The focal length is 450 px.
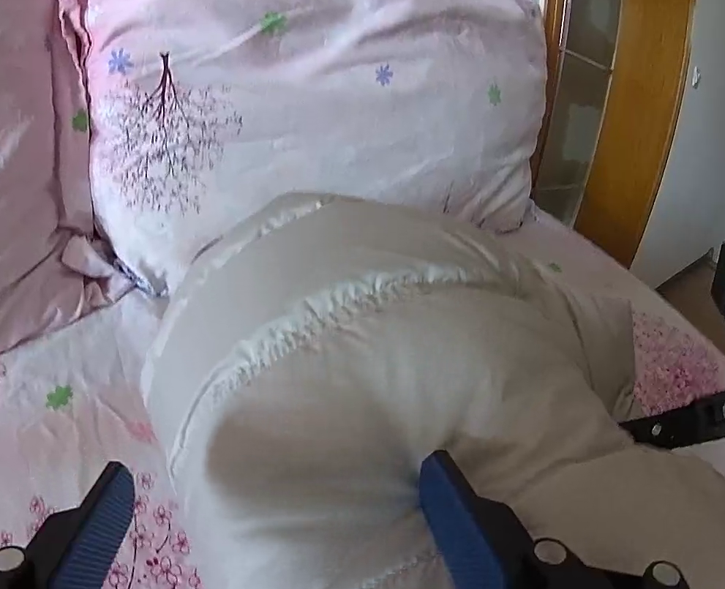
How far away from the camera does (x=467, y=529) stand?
84mm

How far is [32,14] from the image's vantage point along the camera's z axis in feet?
0.817

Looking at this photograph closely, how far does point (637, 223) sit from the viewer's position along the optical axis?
4.442 feet

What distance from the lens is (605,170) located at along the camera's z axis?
55.05 inches

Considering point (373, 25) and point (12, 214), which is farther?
point (373, 25)

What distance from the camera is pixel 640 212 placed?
4.385ft

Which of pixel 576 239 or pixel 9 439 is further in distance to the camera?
pixel 576 239

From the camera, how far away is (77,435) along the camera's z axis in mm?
239

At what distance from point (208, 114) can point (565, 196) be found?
1409 millimetres

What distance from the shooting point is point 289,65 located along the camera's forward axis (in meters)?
0.339

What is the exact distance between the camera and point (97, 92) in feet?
0.998

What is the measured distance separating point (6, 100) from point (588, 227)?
1.664m

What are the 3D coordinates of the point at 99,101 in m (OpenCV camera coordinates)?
(-0.210, -0.173, 0.308)

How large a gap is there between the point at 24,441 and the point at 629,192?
1694mm

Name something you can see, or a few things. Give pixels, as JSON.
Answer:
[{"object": "white padded jacket", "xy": [352, 388]}]

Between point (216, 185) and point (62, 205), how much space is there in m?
0.142

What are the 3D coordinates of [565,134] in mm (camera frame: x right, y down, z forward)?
(674, -528, 1290)

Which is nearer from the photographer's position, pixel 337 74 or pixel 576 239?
pixel 337 74
